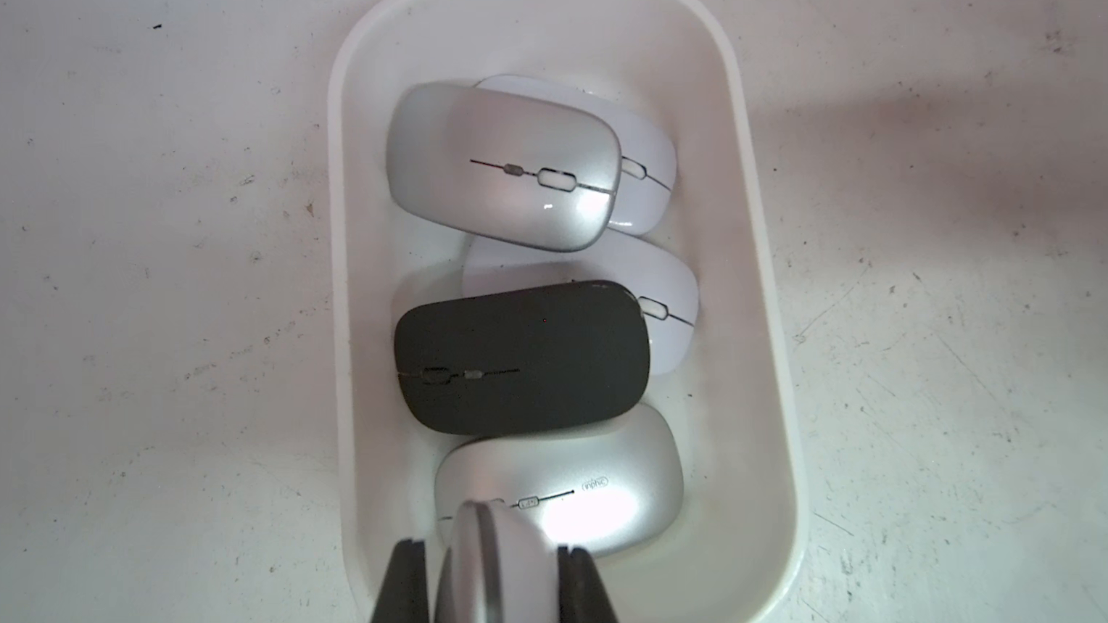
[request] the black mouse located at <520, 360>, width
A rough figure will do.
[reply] 0.06 m
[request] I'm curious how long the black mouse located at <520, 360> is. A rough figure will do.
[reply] 0.11 m
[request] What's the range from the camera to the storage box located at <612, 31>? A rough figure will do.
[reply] 0.22 m
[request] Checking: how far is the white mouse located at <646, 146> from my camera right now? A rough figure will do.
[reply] 0.23 m
